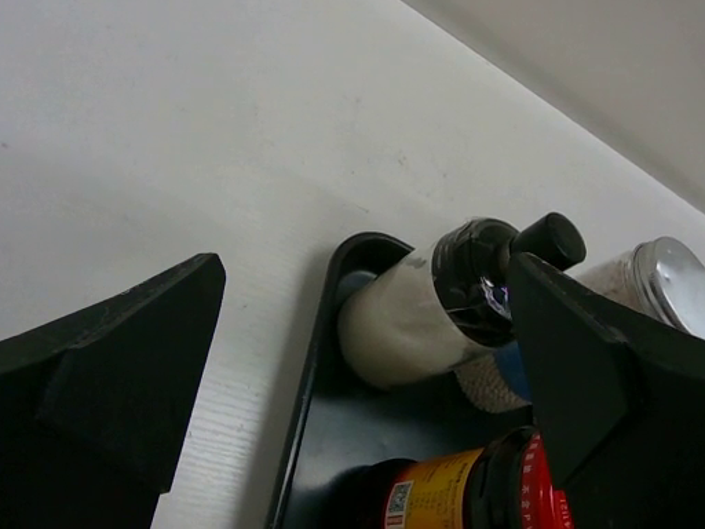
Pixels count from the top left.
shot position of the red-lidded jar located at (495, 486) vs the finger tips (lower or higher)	lower
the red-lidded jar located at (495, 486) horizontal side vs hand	right
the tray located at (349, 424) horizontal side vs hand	left
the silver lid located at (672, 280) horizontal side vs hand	right
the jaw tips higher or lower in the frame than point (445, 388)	higher
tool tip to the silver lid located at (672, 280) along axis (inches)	2
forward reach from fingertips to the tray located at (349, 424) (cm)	1
